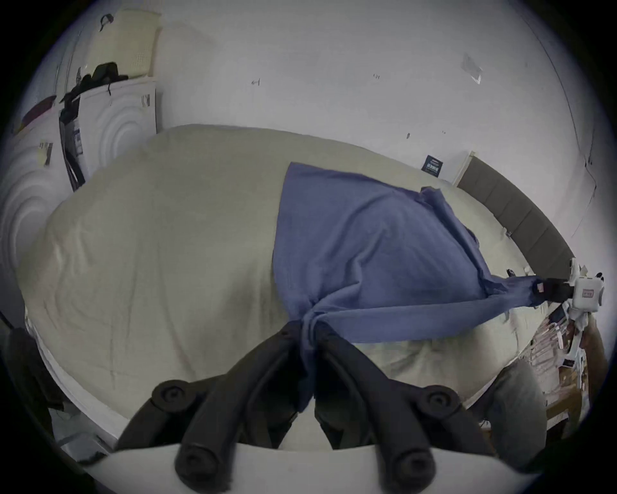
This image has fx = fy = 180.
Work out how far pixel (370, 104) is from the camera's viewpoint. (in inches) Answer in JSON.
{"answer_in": 32.1}
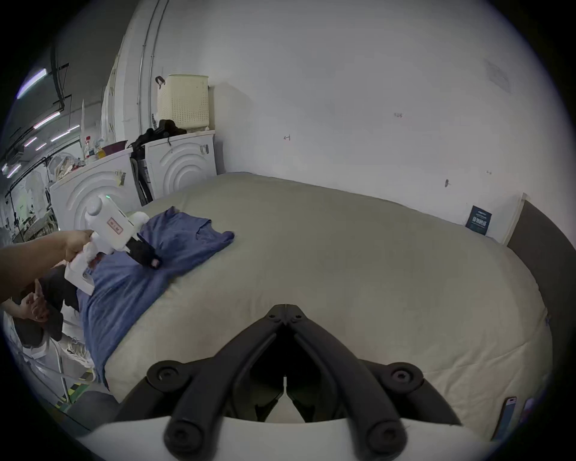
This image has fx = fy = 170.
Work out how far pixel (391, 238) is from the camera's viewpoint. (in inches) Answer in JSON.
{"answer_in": 19.6}
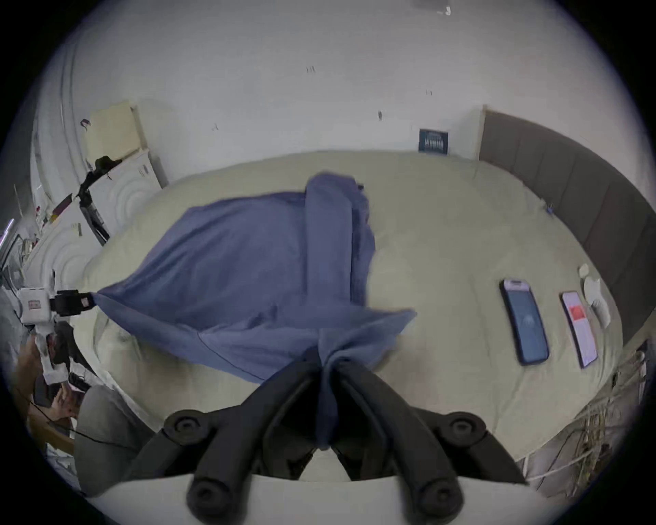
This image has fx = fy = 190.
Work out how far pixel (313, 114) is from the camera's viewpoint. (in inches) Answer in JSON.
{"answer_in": 33.3}
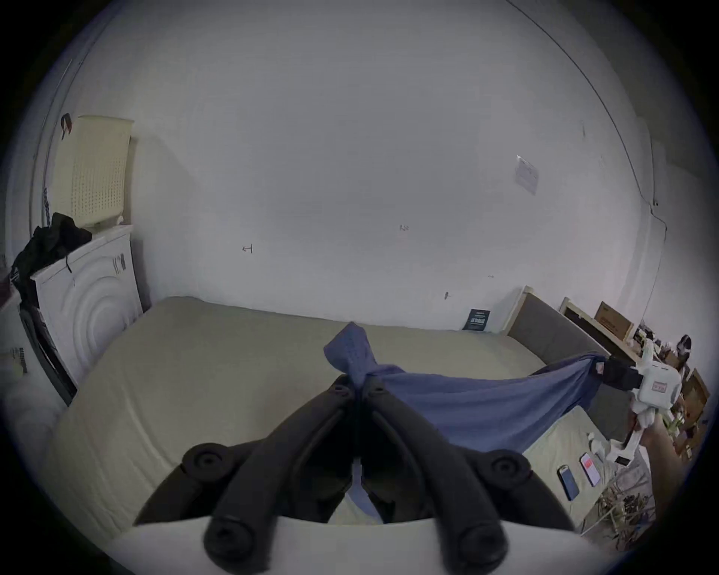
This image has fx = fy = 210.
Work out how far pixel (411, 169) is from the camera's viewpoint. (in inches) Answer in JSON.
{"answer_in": 30.7}
